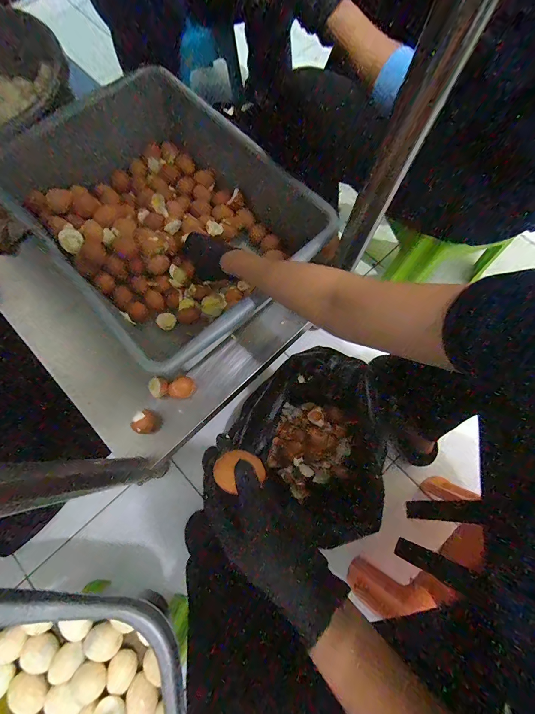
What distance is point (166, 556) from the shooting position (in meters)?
0.690

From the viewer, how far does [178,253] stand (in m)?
0.649

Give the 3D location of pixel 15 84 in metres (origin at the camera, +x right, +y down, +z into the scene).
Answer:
(-0.583, -0.626, 0.710)

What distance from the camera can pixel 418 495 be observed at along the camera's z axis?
71.6 cm

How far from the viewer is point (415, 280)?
1.062m

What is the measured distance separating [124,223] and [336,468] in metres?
0.688

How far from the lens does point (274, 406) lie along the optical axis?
0.694m

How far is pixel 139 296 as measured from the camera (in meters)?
0.642

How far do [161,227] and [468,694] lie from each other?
0.830m

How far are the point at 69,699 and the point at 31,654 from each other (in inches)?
3.21

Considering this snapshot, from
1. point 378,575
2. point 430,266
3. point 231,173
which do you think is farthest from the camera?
point 430,266

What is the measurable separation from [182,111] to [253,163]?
0.755 feet

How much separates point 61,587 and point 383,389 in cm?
83.9

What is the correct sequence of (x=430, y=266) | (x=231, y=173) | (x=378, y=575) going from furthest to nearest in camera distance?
(x=430, y=266)
(x=231, y=173)
(x=378, y=575)

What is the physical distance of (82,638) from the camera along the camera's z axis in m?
0.402

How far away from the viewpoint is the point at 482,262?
96.1 cm

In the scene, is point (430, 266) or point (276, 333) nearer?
point (276, 333)

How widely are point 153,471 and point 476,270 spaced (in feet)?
3.505

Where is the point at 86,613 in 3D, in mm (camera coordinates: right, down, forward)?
(-200, 284, 314)

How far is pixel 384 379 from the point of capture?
2.069ft

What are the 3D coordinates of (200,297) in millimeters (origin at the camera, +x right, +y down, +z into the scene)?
(-145, -125, 654)

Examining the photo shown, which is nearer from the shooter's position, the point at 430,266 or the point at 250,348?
the point at 250,348

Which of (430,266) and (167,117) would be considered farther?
(430,266)
